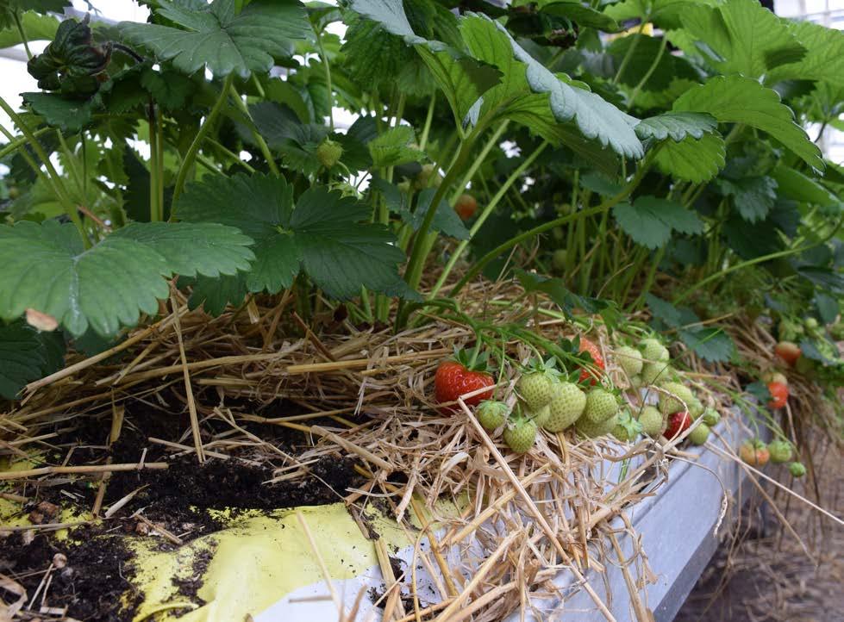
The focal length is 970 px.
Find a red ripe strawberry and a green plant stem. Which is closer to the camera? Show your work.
Red ripe strawberry: pixel (460, 383), depth ≈ 55.4 cm
Green plant stem: pixel (554, 224), depth ≈ 61.1 cm
Comparison: 55.4 < 61.1
Closer: red ripe strawberry
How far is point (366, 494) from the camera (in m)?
0.503
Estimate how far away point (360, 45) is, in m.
0.584
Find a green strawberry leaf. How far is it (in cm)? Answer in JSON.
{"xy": [299, 234], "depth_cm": 51.9}
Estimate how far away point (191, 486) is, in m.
0.498
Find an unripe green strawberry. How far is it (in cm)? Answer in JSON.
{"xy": [565, 407], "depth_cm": 55.3}
